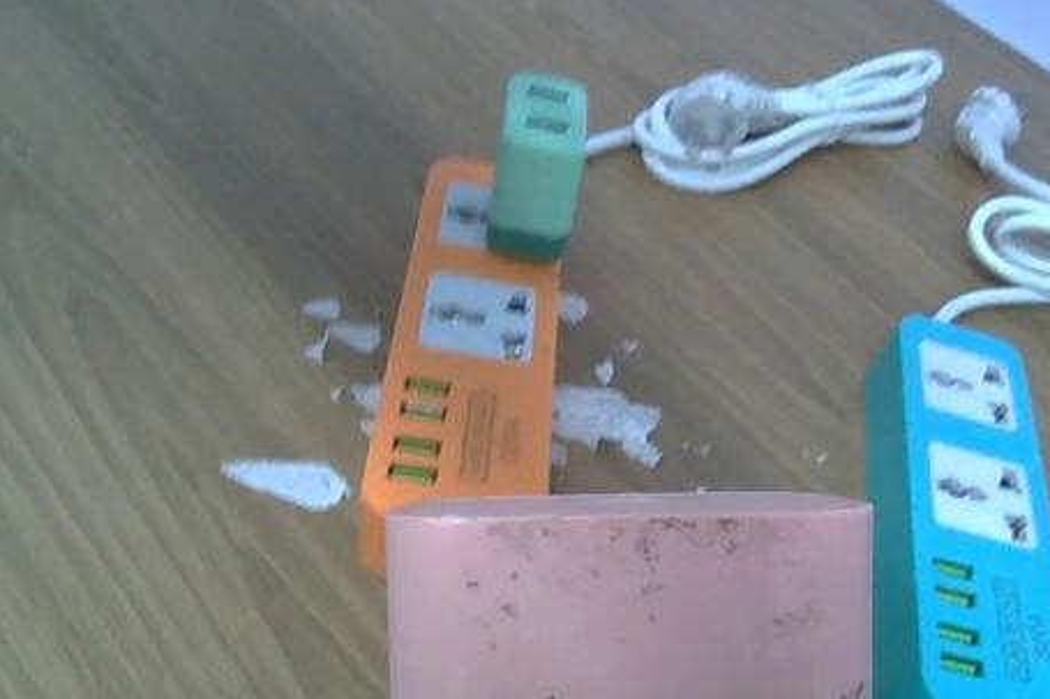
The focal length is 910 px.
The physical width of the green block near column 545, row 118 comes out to 2.6 cm.
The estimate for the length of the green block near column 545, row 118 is 5.8 cm.
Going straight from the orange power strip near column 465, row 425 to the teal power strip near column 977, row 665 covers 15.5 cm.
